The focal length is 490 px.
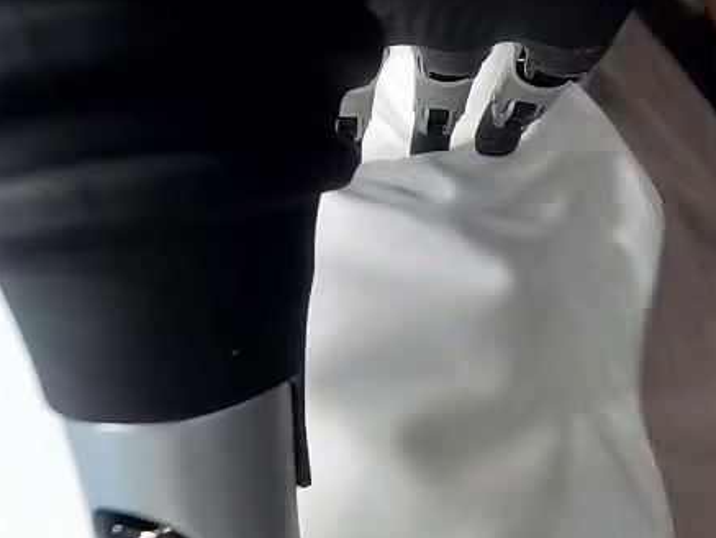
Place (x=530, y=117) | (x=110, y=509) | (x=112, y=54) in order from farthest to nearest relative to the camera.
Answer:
(x=530, y=117) > (x=110, y=509) > (x=112, y=54)

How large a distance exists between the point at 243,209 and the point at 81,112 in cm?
2.0

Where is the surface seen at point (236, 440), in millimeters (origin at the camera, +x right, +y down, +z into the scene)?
(-19, 26, 76)

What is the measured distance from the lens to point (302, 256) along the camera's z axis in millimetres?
76

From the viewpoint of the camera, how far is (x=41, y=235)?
61mm

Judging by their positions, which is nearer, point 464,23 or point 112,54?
point 112,54

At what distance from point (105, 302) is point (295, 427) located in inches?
1.50

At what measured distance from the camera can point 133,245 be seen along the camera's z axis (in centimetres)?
6.2

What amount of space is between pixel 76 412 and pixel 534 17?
0.330ft

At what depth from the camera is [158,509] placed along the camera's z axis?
7.5 centimetres

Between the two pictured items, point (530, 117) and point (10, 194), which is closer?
point (10, 194)

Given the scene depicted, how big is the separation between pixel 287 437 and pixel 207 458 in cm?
1.4

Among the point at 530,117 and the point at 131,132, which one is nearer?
the point at 131,132

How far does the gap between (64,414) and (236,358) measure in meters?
0.028

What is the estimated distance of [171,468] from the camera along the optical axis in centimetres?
7.4

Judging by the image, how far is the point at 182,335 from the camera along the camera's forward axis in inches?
2.64

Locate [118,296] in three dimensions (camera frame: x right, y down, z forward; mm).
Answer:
(-30, 3, 65)

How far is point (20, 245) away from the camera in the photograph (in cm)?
6.2

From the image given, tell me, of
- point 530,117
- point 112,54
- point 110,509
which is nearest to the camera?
point 112,54

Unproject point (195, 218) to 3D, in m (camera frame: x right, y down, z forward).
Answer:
(-0.020, -0.006, 0.063)

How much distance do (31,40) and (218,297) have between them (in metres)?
0.033

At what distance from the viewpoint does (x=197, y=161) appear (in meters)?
0.062

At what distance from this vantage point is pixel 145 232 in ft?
0.202
